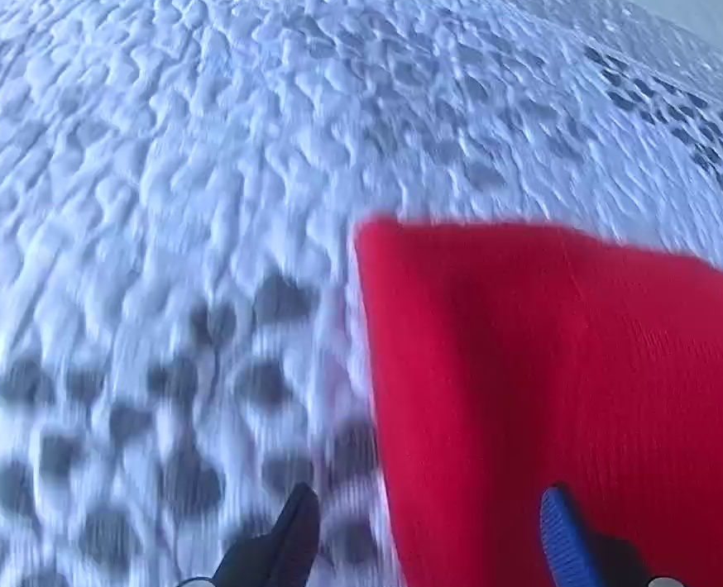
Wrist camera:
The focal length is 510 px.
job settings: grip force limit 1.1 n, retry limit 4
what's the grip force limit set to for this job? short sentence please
the grip force limit is 1.1 n.
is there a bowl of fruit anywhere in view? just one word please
no
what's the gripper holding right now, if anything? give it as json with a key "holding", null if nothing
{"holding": null}
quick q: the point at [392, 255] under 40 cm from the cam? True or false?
true
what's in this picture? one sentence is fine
a piece of red fabric lies on a whitish quilted cover with dark grey spots, with the two open gripper fingers showing at the bottom.
